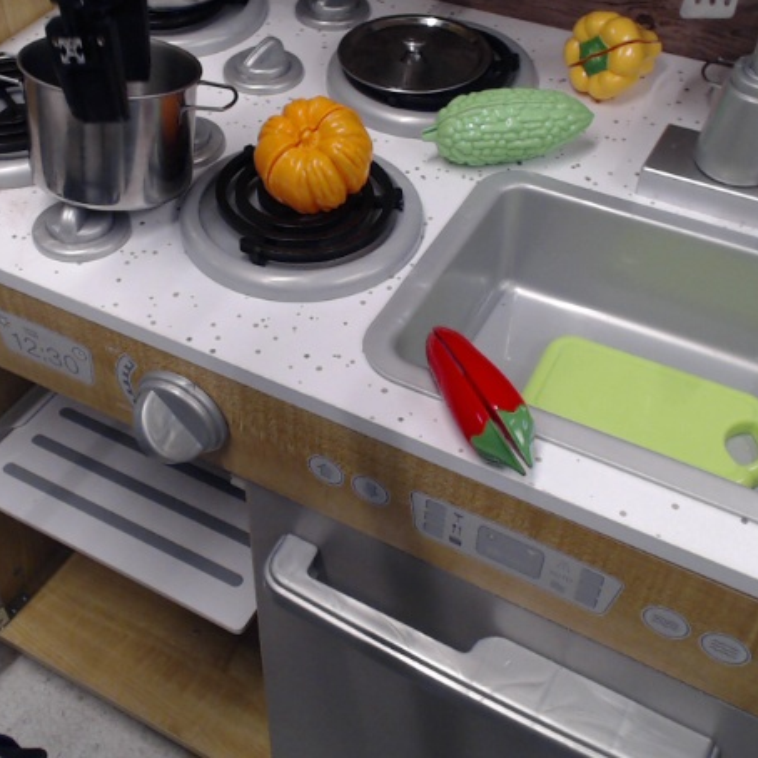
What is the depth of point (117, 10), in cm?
50.5
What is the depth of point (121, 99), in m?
0.467
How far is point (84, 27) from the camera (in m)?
0.441
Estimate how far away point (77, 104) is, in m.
0.471
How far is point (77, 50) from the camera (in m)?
0.438
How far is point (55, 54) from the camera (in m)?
0.449
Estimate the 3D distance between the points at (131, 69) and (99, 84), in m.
0.062
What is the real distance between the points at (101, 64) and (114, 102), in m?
0.020
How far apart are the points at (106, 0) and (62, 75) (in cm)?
4.6
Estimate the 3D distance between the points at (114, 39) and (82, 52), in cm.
1.9
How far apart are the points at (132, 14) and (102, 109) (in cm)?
6.4
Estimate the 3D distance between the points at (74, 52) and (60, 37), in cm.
0.8
